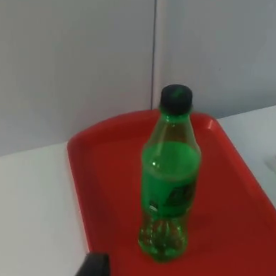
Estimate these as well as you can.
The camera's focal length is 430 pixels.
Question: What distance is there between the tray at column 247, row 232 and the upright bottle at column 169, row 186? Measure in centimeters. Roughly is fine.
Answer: Just about 19 centimeters.

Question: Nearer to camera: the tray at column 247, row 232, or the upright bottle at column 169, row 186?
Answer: The upright bottle is the nearer one.

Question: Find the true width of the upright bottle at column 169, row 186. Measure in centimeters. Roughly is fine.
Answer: Looks like 6 centimeters.

